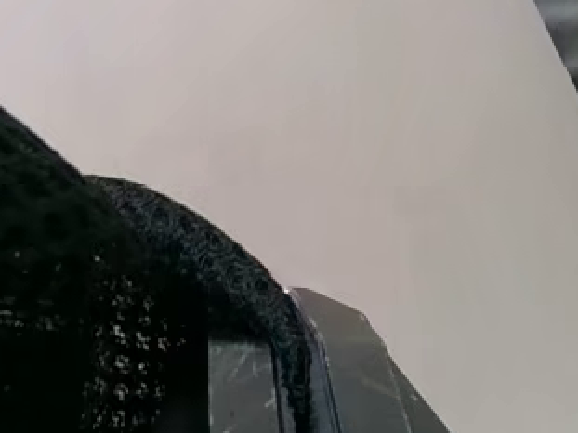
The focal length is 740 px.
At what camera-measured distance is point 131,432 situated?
0.074 metres

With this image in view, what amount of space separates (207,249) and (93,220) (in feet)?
0.048

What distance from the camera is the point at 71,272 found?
70mm

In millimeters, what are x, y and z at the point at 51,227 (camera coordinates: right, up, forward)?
(-23, -1, 69)

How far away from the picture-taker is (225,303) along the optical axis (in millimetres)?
79

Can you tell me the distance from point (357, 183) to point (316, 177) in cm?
2.9

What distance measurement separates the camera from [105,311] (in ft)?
0.239

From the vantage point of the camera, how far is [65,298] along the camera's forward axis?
7.0 centimetres

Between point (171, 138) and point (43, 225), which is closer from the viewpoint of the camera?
point (43, 225)

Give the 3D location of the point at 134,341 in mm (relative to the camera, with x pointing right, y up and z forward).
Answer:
(-16, -13, 75)

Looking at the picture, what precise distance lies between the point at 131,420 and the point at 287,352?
1.8 cm

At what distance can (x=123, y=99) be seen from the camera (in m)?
0.237

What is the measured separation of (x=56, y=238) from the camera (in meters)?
0.069

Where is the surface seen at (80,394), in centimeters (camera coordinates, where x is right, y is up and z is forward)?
(-2.1, -1.8, 7.1)

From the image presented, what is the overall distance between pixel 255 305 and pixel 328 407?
0.050 feet

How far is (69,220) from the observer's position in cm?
7.1

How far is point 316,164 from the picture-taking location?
30.6 cm

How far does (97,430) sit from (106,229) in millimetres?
21

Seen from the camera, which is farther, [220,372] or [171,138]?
[171,138]

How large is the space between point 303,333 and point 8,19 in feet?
0.569
